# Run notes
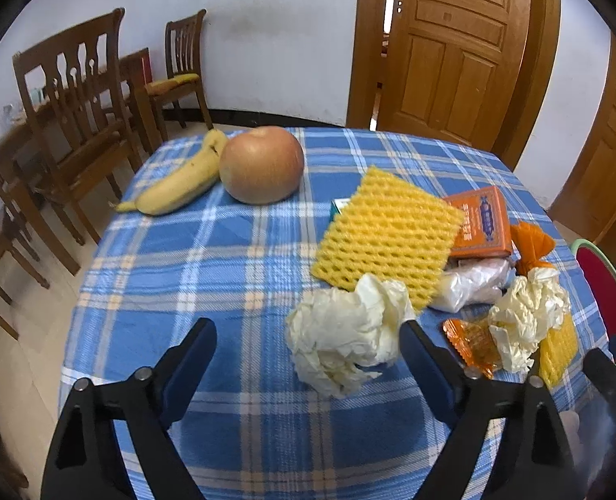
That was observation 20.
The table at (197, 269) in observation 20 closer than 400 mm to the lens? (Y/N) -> Y
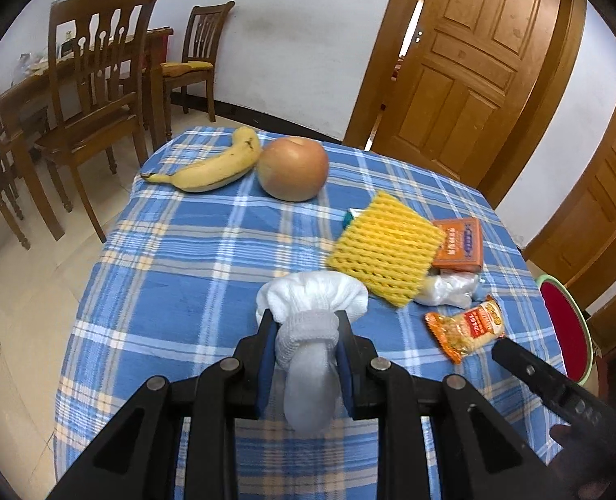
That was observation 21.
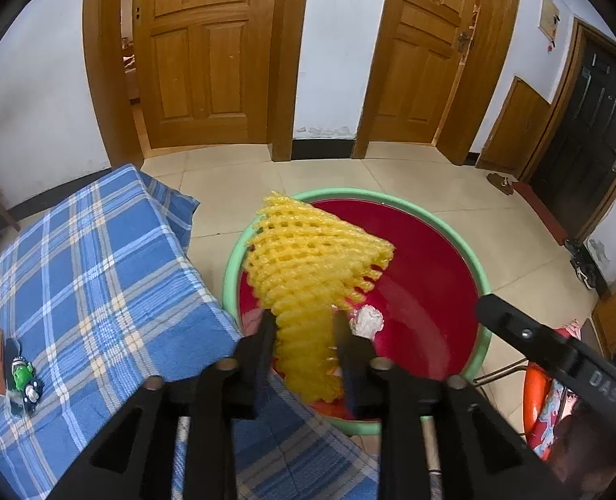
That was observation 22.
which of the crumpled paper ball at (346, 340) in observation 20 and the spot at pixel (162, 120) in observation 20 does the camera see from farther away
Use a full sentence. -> Measured from the camera, the farther of the crumpled paper ball at (346, 340) in observation 20 and the spot at pixel (162, 120) in observation 20 is the spot at pixel (162, 120) in observation 20.
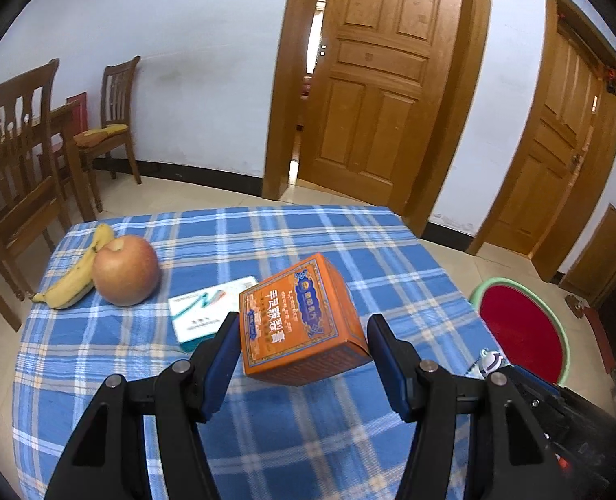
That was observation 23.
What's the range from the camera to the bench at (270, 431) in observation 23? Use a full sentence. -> The z-distance from the camera to the bench at (270, 431) in observation 23 is 148 mm.
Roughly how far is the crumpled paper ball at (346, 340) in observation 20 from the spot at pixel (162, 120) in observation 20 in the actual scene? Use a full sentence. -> Measured in 3D, the distance from the crumpled paper ball at (346, 340) in observation 20 to the spot at pixel (162, 120) in observation 20 is 1597 mm.
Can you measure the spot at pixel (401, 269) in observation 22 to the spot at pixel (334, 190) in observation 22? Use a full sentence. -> The straight-line distance between the spot at pixel (401, 269) in observation 22 and the spot at pixel (334, 190) in observation 22 is 144 mm.
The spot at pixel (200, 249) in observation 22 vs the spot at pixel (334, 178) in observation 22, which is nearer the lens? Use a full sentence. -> When the spot at pixel (200, 249) in observation 22 and the spot at pixel (334, 178) in observation 22 are compared by distance to the camera, the closer is the spot at pixel (200, 249) in observation 22.
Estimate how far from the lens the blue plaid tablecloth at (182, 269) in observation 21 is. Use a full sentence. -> From the lens, the blue plaid tablecloth at (182, 269) in observation 21 is about 177 mm away.
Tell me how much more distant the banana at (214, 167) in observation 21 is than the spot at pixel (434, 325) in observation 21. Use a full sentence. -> Subtracting the depth of the spot at pixel (434, 325) in observation 21 from that of the banana at (214, 167) in observation 21 gives 41 mm.
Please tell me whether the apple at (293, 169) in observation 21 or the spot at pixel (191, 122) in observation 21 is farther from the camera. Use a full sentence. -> When the apple at (293, 169) in observation 21 and the spot at pixel (191, 122) in observation 21 are compared by camera distance, the farther is the spot at pixel (191, 122) in observation 21.
